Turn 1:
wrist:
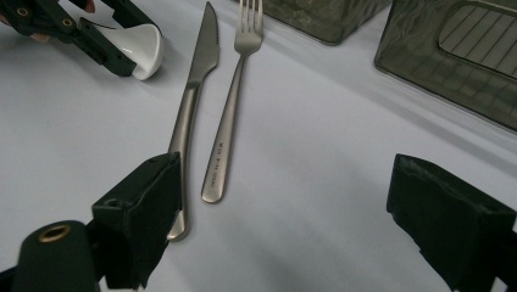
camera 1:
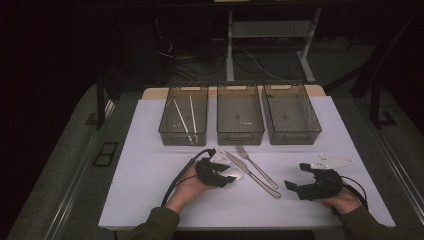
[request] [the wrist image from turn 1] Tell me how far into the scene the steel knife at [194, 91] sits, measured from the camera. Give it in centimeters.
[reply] About 19.5 cm
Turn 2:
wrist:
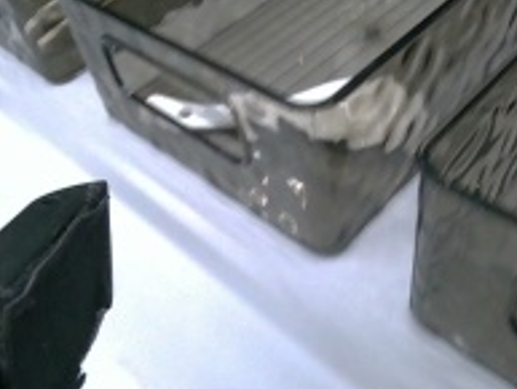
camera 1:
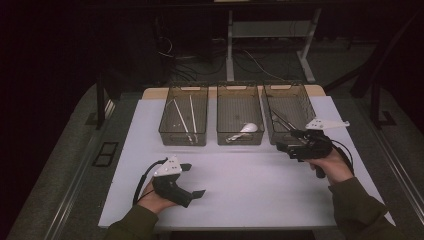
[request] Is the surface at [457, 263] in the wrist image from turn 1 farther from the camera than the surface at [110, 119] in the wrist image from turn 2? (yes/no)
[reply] No
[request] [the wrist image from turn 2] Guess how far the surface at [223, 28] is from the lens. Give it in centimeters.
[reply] About 33.1 cm
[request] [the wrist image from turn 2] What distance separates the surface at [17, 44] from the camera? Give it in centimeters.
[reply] About 32.2 cm
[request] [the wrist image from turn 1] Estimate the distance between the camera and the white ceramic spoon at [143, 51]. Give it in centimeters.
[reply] About 21.0 cm
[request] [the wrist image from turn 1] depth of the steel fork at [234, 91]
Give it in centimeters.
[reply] About 19.4 cm
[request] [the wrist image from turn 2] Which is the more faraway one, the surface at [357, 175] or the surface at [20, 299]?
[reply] The surface at [357, 175]
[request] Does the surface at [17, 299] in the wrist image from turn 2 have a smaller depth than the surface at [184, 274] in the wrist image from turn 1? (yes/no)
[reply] Yes
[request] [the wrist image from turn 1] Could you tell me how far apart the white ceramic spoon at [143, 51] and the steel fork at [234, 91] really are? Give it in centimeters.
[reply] About 8.4 cm
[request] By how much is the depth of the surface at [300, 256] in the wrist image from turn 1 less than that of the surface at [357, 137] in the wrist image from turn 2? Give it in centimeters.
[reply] 5.9 cm
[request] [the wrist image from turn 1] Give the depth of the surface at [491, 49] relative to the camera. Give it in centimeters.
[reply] About 20.0 cm
